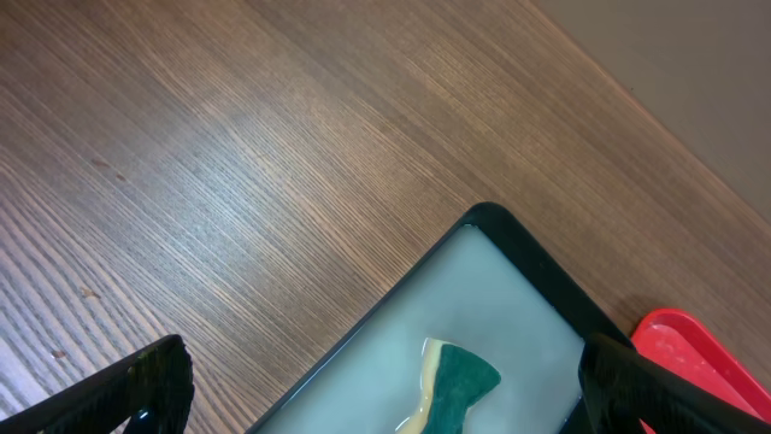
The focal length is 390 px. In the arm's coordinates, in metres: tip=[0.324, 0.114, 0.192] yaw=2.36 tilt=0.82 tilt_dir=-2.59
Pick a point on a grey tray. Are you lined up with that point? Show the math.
Grey tray: pixel (506, 277)
Where the gripper would land, going straight down: (314, 353)
Offset right in the image ~ 0.159 m
Offset up in the image ~ 0.065 m
Image right, in the arm's axes = (cos(yaw), sin(yaw)) = (cos(2.36), sin(2.36)) = (-0.710, 0.704)
Image up, in the arm's axes = (-sin(yaw), cos(yaw)) = (-0.704, -0.710)
Move = offset right * image right + offset up * image up = 0.159 * (-0.710, 0.704) + 0.065 * (-0.704, -0.710) = (-0.159, 0.066) m
New position = tip + move = (0.324, 0.114) + (-0.159, 0.066) = (0.165, 0.180) m
Length of the move = sqrt((-0.159)**2 + 0.066**2) = 0.172 m
Lined up (within 0.02 m)? 0.172 >= 0.02, so no
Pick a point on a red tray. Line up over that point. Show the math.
Red tray: pixel (704, 350)
Where the gripper would land, going straight down: (314, 353)
Offset right in the image ~ 0.361 m
Offset up in the image ~ 0.007 m
Image right, in the arm's axes = (cos(yaw), sin(yaw)) = (cos(2.36), sin(2.36)) = (-0.710, 0.704)
Image up, in the arm's axes = (-sin(yaw), cos(yaw)) = (-0.704, -0.710)
Move = offset right * image right + offset up * image up = 0.361 * (-0.710, 0.704) + 0.007 * (-0.704, -0.710) = (-0.261, 0.249) m
New position = tip + move = (0.324, 0.114) + (-0.261, 0.249) = (0.063, 0.363) m
Length of the move = sqrt((-0.261)**2 + 0.249**2) = 0.361 m
Lined up to begin with (within 0.02 m)? 0.361 >= 0.02, so no
